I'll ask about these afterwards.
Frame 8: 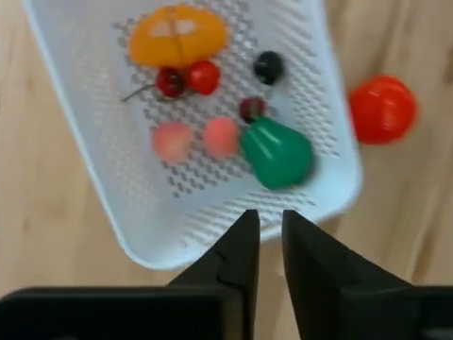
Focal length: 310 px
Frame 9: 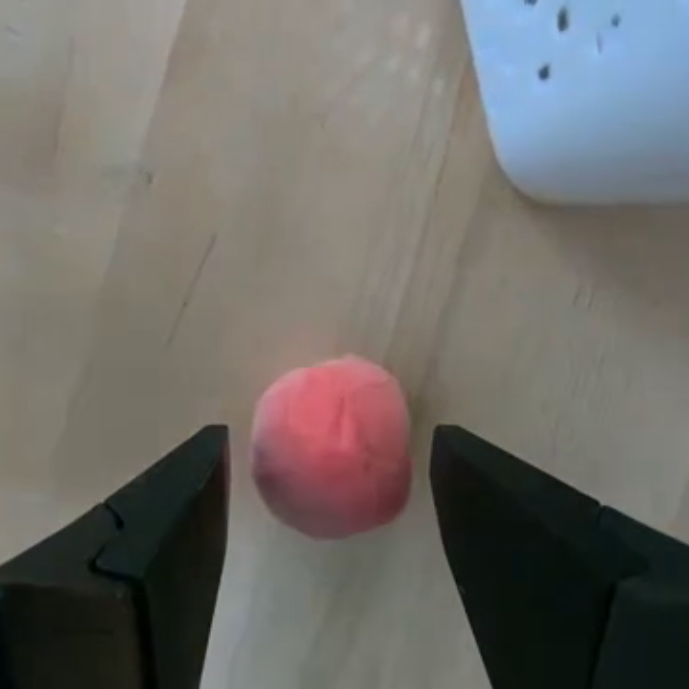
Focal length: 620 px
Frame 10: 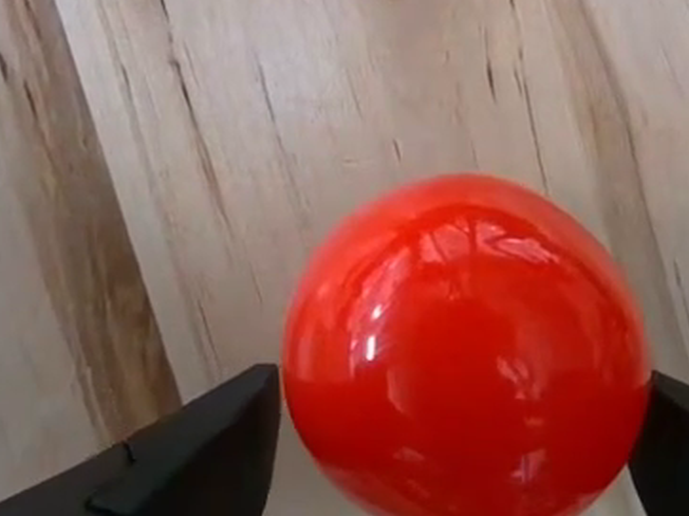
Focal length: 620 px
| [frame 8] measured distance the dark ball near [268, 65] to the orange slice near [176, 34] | 70 mm. |
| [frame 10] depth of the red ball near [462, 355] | 78 mm. |
